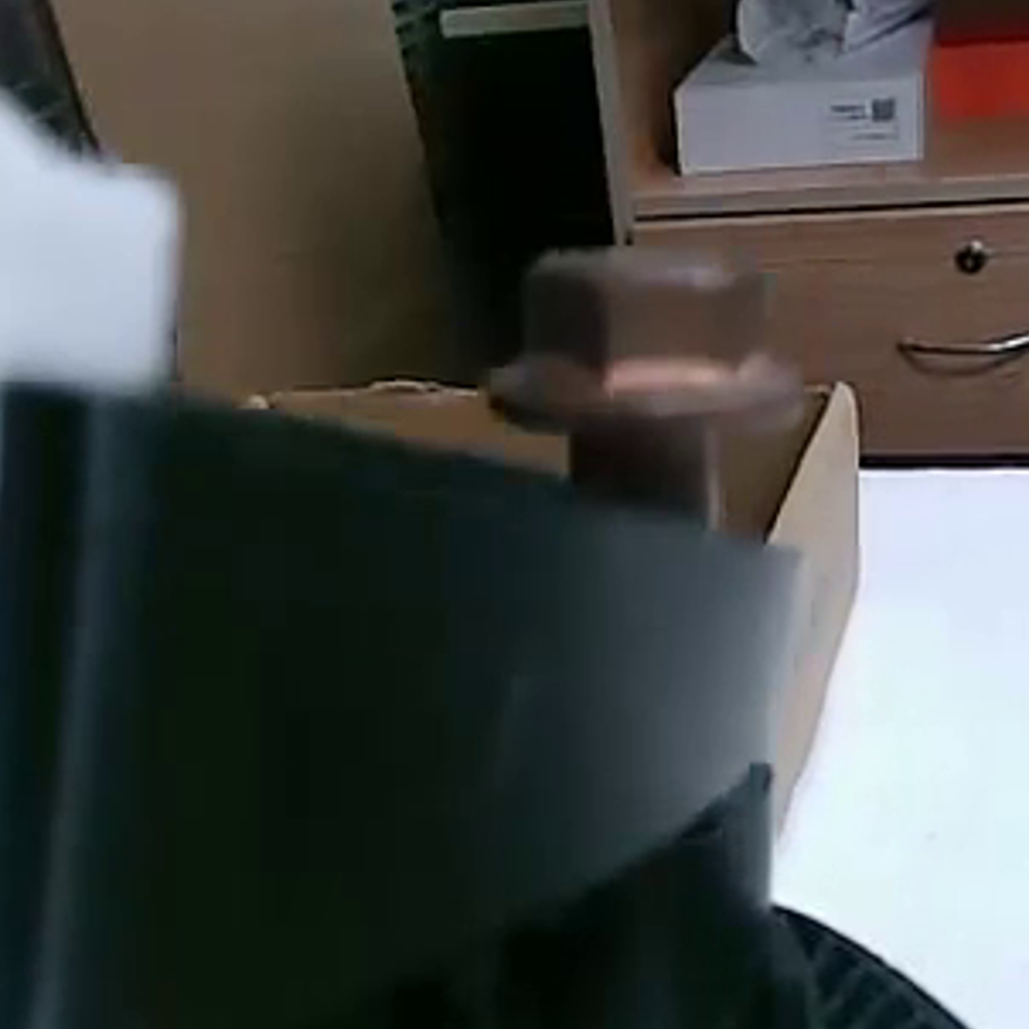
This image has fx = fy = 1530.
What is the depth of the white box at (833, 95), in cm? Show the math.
True size ≈ 18.2 cm
Endpoints: (675, 104), (923, 91)
Size in pixels = √((923 − 675)² + (104 − 91)²) = 248 px
Depth = focal length × true size ÷ size in pixels = 1530 × 18.2 ÷ 248 = 112.3 cm
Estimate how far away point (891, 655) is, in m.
0.354
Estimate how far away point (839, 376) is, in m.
1.168
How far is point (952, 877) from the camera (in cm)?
28.5
